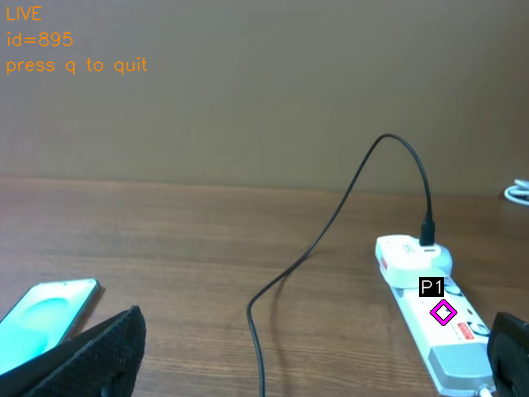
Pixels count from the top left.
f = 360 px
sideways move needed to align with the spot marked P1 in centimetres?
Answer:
right by 11.7
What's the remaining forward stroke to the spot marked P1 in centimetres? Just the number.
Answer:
18.9
